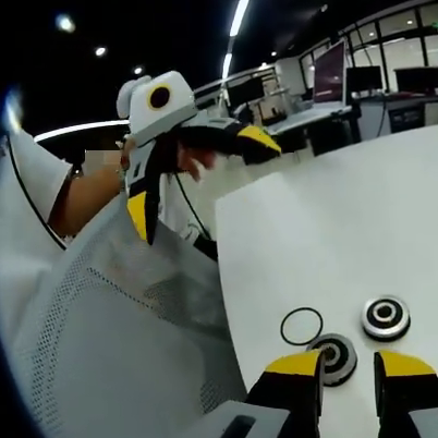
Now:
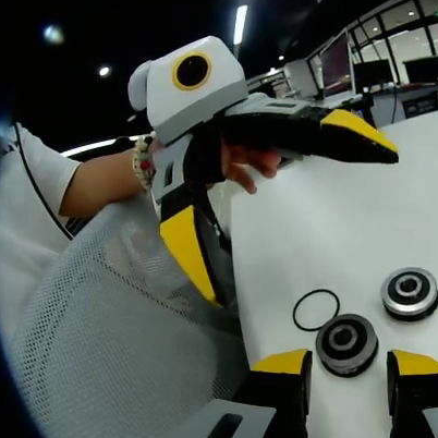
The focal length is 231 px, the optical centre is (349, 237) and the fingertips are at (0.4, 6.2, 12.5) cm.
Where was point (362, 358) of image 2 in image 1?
[344, 372]
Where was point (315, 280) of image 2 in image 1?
[300, 297]
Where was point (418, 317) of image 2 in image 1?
[393, 339]
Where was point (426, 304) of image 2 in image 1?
[399, 328]
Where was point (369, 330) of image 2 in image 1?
[350, 348]
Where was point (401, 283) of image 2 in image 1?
[378, 310]
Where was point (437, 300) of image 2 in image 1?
[409, 324]
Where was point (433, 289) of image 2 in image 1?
[405, 315]
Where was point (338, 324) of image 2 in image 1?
[323, 342]
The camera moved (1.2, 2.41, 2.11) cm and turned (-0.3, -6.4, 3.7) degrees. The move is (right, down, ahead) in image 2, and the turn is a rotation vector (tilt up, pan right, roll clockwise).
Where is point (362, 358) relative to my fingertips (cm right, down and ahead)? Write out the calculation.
Same point in image 1: (344, 372)
Lens distortion: too large to triangulate
Estimated depth ≈ 13.0 cm
Right of the camera ≈ 0.8 cm
Down from the camera ≈ 7.6 cm
From the fingertips = (right, down, depth) - fingertips = (0.8, 7.6, 13.0) - (0.4, 6.2, 12.5) = (0.4, 1.4, 0.5) cm
Between the fingers? maybe
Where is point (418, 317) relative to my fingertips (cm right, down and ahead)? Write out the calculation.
Same point in image 1: (393, 339)
Lens distortion: too large to triangulate
Estimated depth ≈ 15.3 cm
Right of the camera ≈ 5.0 cm
Down from the camera ≈ 5.8 cm
From the fingertips = (right, down, depth) - fingertips = (5.0, 5.8, 15.3) - (0.4, 6.2, 12.5) = (4.6, -0.4, 2.8) cm
Between the fingers? no
